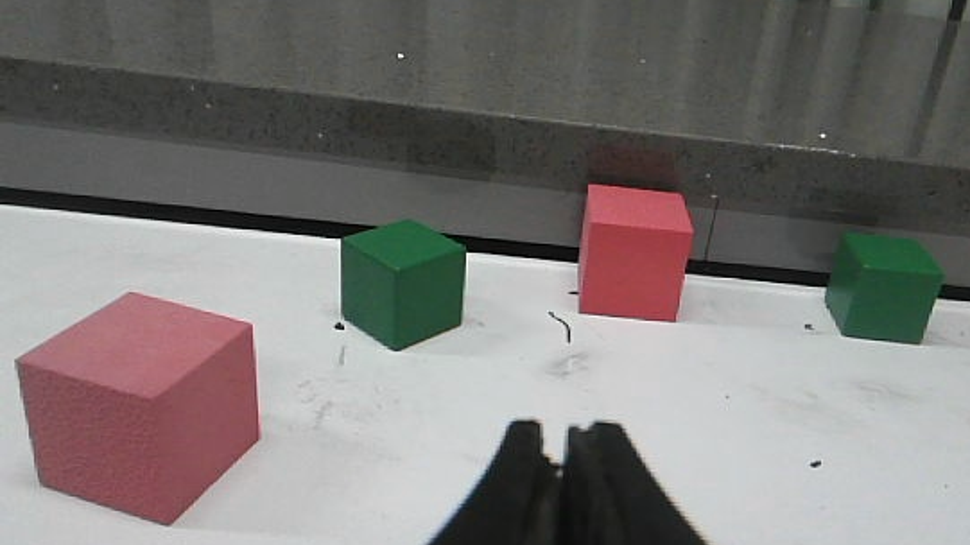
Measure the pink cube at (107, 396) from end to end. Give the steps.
True size ~ 9.2 cm
Edges: (19, 373), (256, 436)
Apparent size = sqrt((256 - 19)**2 + (436 - 373)**2) = 245 px
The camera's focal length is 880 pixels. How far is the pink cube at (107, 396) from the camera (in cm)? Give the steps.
Depth = focal length * true size / apparent size = 880 * 9.2 / 245 = 33.0 cm
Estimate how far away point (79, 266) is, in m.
0.50
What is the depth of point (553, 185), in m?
0.56
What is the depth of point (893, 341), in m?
0.53
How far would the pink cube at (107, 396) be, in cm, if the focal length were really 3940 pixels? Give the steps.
Depth = focal length * true size / apparent size = 3940 * 9.2 / 245 = 148.0 cm
